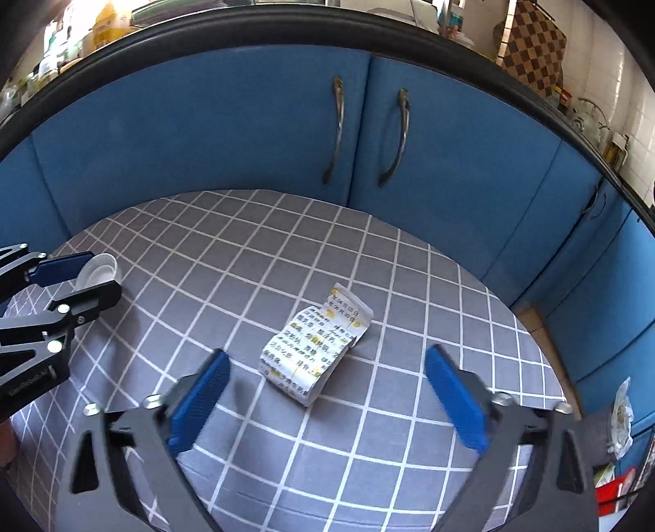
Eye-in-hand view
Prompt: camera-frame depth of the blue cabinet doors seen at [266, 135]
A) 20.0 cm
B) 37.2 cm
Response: A)

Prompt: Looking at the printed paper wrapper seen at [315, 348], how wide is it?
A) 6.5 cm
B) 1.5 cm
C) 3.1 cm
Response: C)

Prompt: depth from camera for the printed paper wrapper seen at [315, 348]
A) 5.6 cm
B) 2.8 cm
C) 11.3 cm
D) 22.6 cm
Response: C)

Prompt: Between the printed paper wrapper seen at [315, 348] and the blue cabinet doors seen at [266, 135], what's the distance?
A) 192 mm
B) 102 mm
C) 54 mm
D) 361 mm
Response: A)

